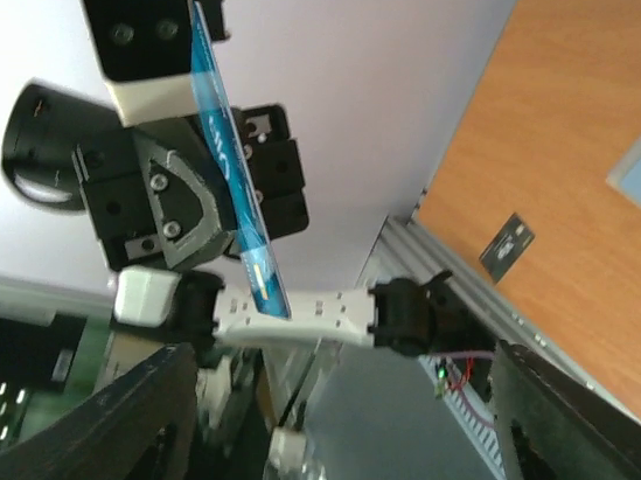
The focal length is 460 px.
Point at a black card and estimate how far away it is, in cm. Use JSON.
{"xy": [514, 236], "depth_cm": 59.8}
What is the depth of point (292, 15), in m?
0.704
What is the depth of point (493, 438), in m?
0.534
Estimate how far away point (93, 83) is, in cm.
66.1
